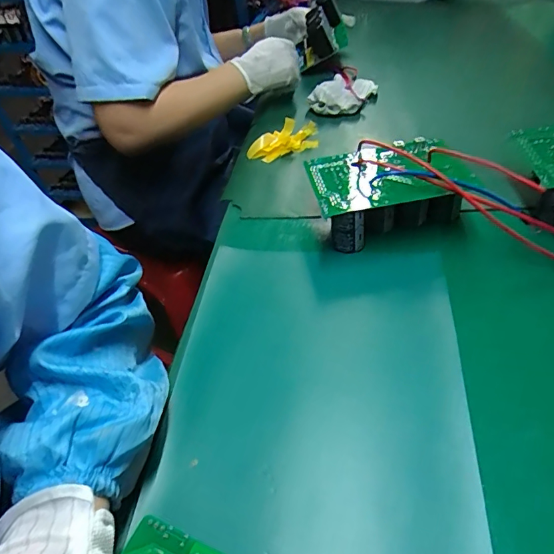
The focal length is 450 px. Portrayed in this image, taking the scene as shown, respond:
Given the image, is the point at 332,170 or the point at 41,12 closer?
the point at 332,170

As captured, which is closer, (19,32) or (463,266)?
(463,266)

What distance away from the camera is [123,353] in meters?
0.339

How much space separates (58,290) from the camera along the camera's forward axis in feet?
0.998

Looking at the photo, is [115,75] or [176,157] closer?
[115,75]

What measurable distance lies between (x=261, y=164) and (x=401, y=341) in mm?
336

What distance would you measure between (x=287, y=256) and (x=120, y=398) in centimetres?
22.8

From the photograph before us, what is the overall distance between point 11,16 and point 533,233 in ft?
5.109

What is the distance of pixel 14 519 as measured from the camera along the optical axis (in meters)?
0.242

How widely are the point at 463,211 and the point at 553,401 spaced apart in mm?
238

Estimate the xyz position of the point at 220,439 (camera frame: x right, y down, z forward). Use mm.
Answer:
(-44, 127, 349)

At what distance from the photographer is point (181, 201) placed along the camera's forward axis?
79.1 cm

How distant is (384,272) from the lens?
1.465 ft

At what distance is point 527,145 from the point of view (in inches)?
20.18

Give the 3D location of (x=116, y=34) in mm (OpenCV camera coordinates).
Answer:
(-201, -305, 560)

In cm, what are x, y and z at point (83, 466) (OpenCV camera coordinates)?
(-11.1, 10.8, 25.5)

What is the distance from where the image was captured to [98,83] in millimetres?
585

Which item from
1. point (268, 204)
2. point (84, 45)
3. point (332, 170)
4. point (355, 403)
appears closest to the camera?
point (355, 403)

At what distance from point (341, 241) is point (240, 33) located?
0.732m

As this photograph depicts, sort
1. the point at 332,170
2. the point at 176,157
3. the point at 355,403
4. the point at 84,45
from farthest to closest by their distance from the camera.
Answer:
the point at 176,157 → the point at 84,45 → the point at 332,170 → the point at 355,403

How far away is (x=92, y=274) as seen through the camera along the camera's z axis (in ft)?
1.075

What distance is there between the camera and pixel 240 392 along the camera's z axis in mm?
392

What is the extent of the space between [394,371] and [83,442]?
0.782ft
